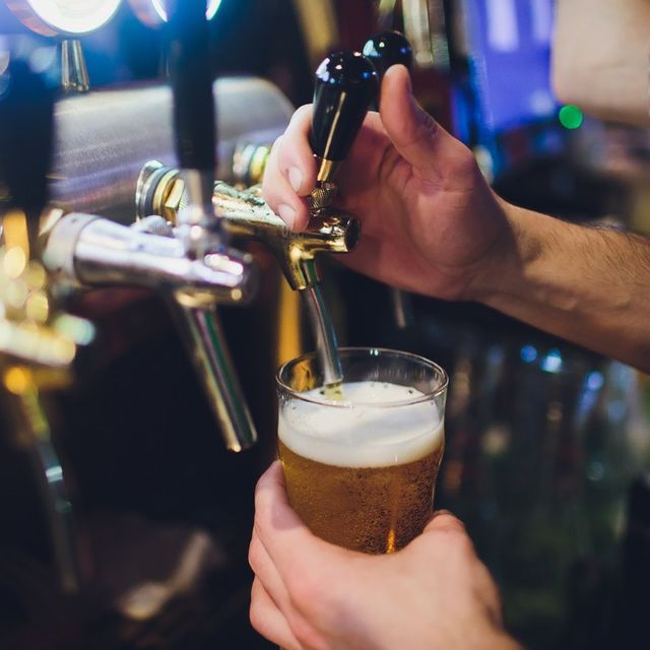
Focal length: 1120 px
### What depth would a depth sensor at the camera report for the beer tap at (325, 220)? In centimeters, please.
It's 56.4 cm away.

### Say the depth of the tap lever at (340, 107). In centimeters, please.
51.8 cm or so.

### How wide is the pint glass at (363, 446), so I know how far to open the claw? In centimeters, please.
Approximately 8.9 cm.

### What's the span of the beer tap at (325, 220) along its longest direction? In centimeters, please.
Probably 16.9 cm.

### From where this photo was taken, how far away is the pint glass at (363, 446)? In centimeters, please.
It's roughly 59.9 cm from the lens.

